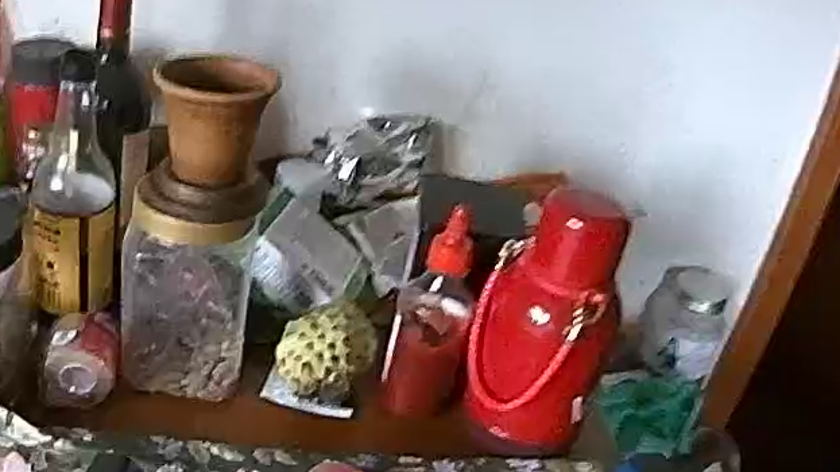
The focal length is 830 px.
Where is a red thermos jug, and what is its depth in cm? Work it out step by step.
Location: (549, 309)
Endpoints: (495, 444), (596, 192)
Apparent size = sqrt((596 - 495)^2 + (444 - 192)^2) = 271 px
Actual size ≈ 20.0 cm
Depth = focal length * actual size / apparent size = 830 * 20.0 / 271 = 61.3 cm
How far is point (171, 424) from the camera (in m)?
0.585
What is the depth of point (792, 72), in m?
0.863
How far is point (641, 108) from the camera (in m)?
0.877
